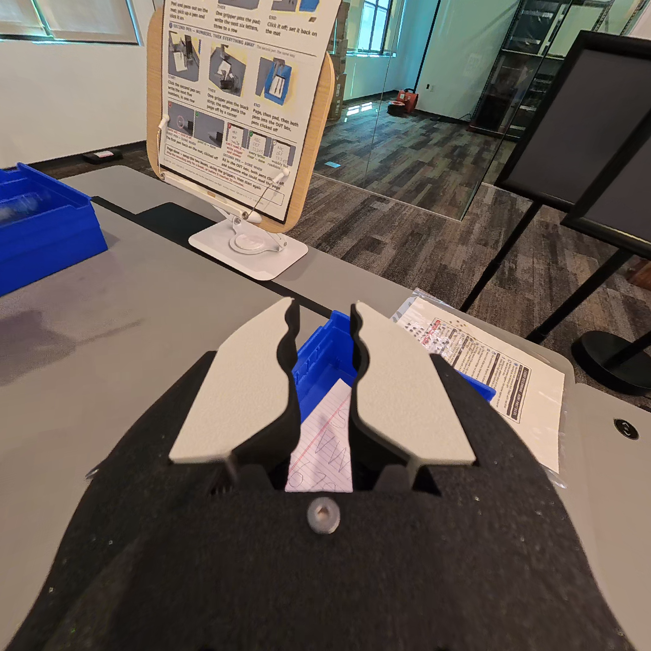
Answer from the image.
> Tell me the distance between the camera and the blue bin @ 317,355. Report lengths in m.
About 0.359 m
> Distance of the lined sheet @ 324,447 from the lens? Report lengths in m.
About 0.338 m
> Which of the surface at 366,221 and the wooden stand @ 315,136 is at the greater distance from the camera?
The surface at 366,221
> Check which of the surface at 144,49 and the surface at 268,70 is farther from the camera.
The surface at 144,49
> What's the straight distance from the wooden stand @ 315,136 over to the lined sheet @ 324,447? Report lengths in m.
About 0.400 m
